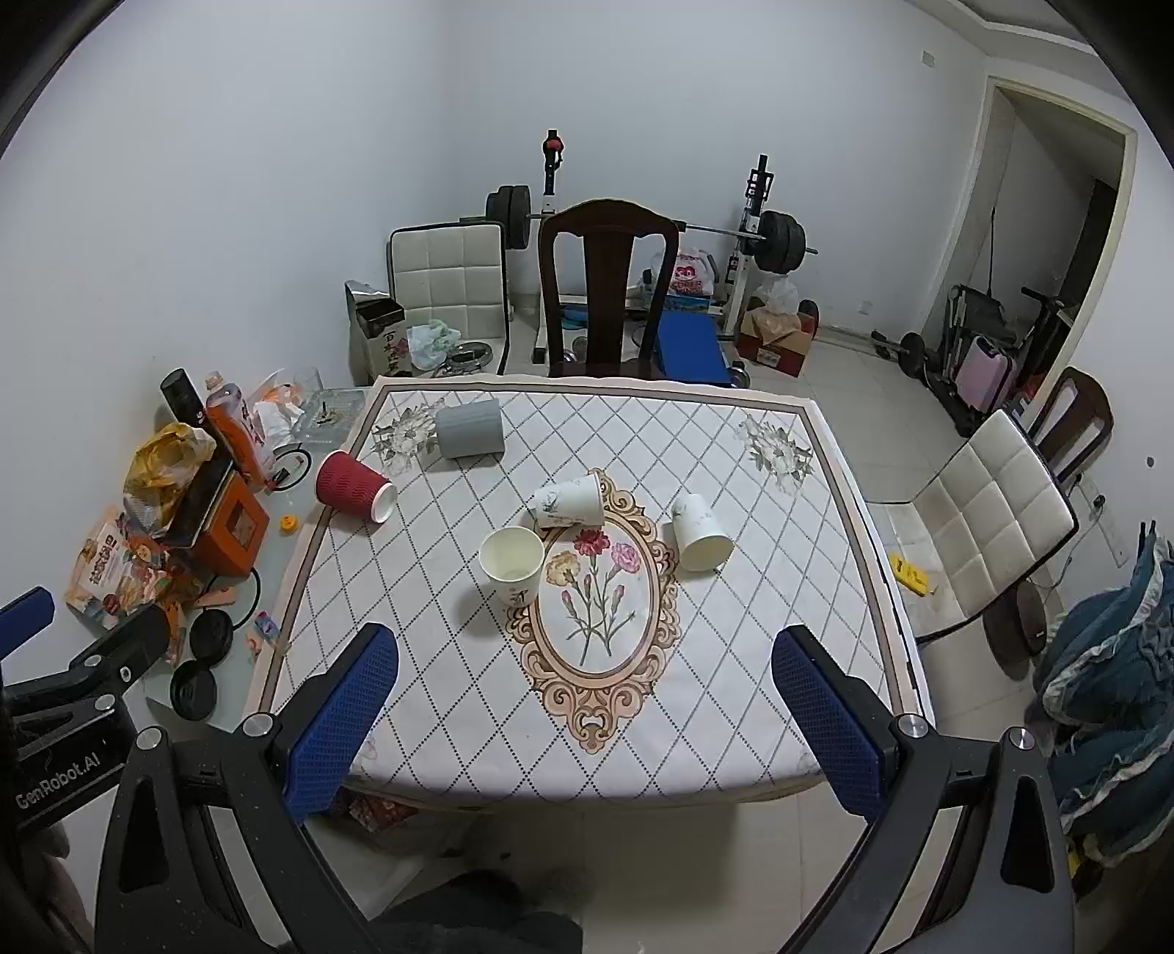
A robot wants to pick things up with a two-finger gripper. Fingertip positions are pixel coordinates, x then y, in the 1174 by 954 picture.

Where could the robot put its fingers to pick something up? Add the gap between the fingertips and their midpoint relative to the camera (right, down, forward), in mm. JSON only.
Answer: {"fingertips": [[477, 575], [550, 563]], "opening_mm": 90, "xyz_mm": [-82, 84, 532]}

